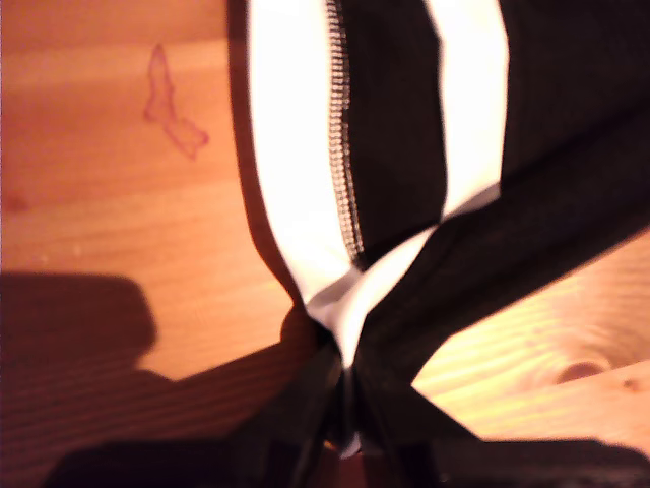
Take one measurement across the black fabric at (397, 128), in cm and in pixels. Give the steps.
Real size ≈ 3.3 cm
Opposite edges: (349, 132), (441, 126)
Size in the image = √((441 - 349)² + (132 - 126)²) = 92 px
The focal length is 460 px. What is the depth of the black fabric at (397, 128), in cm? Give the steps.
Depth = focal length · real size / size in the image = 460 · 3.3 / 92 = 16.5 cm
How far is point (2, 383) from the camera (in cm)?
13.3
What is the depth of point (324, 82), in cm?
15.3
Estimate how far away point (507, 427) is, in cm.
15.3
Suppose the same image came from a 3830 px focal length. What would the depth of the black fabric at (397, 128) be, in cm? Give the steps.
Depth = focal length · real size / size in the image = 3830 · 3.3 / 92 = 137.4 cm
